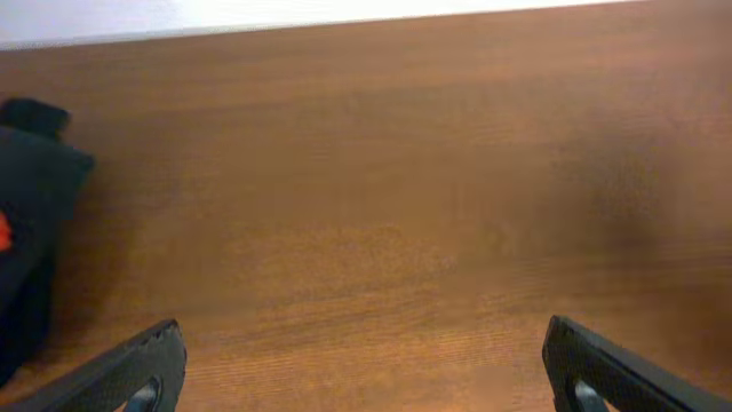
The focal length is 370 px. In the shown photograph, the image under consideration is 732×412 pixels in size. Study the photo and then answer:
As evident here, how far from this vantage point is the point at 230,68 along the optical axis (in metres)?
0.457

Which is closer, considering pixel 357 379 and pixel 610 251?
pixel 357 379

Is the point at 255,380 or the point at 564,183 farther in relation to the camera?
the point at 564,183

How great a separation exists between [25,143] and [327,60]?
309mm

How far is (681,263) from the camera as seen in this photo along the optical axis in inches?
12.20

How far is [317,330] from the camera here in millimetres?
284

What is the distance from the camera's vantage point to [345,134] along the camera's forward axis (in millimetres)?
393

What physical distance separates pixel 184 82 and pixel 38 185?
21.8 cm

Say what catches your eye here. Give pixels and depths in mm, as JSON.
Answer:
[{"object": "dark garment", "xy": [29, 229], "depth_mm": 257}]

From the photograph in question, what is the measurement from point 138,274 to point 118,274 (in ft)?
0.058

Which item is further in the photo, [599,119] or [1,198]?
[599,119]

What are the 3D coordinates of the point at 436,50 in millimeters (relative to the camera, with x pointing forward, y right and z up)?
(470, 86, 198)

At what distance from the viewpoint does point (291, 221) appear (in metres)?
0.336

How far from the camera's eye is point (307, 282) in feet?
1.000

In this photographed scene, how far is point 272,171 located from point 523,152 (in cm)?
25.4

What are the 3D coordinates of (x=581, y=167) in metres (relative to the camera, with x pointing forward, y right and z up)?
(0.367, 0.212, 0.039)

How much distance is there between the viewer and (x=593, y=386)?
7.6 centimetres

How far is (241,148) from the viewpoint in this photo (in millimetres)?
385
